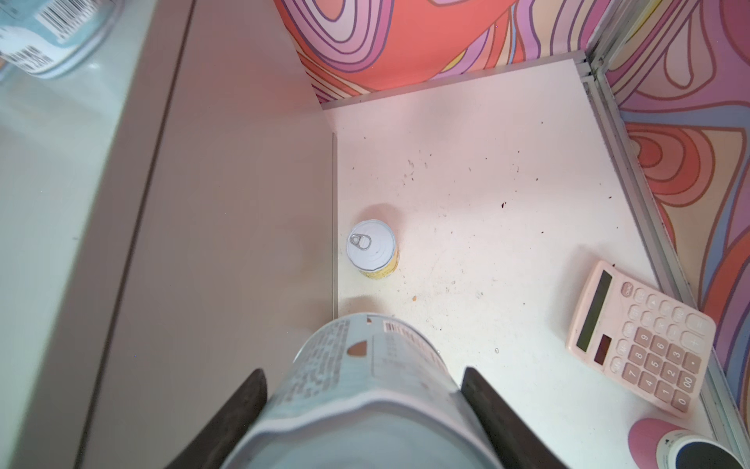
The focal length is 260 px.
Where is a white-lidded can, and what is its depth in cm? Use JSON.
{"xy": [371, 241], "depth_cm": 38.8}
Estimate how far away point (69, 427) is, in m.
0.096
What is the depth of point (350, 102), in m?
0.573
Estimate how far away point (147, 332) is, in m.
0.128
